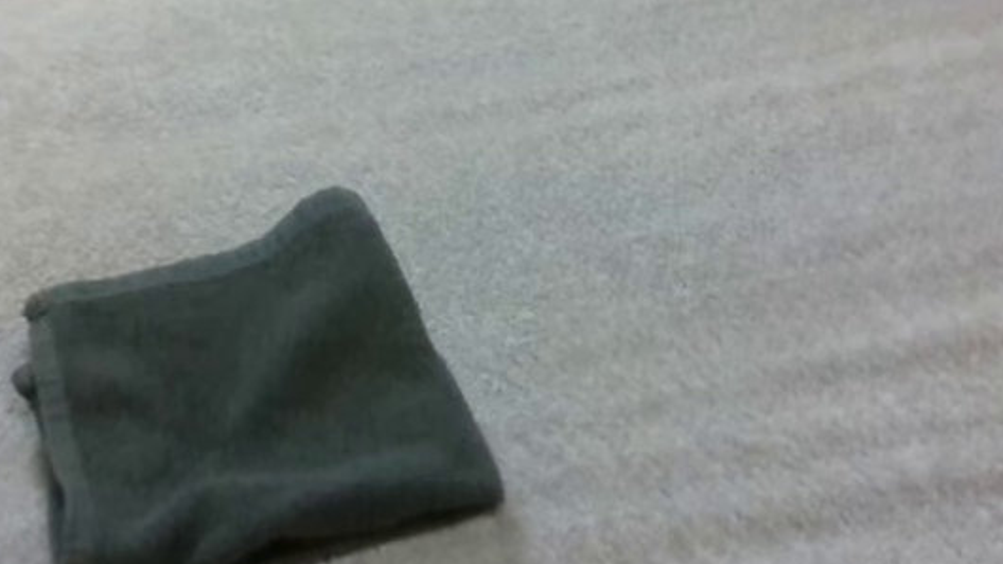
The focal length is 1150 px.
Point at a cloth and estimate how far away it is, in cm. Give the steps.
Location: (245, 402)
Opposite edges: (48, 455), (431, 342)
Size in the image = sqrt((431 - 48)**2 + (455 - 342)**2) = 399 px
Physical size ~ 13.5 cm
Depth = focal length * physical size / size in the image = 1150 * 13.5 / 399 = 38.9 cm
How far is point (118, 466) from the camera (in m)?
0.39
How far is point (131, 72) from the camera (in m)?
0.56
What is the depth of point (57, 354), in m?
0.41
